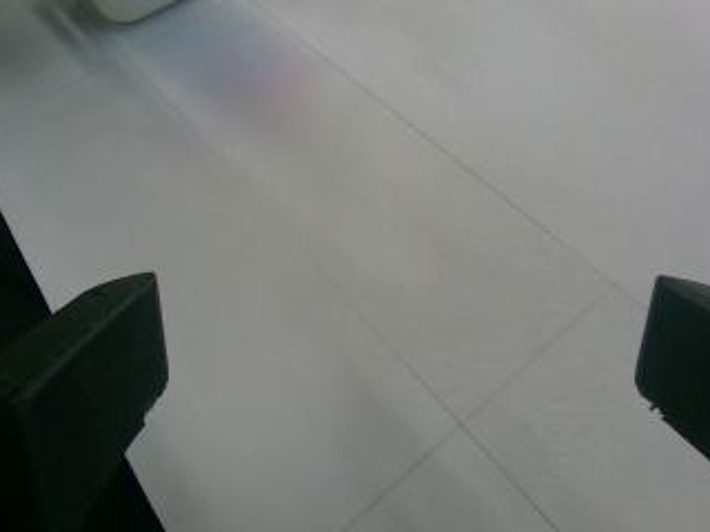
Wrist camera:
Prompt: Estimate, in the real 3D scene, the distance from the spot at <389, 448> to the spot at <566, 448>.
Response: Around 6.6 cm.

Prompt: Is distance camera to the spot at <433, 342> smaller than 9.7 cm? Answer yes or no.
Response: No.

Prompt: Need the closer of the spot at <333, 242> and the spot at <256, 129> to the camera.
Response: The spot at <333, 242>.

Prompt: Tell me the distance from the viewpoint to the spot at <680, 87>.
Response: Around 26.5 cm.

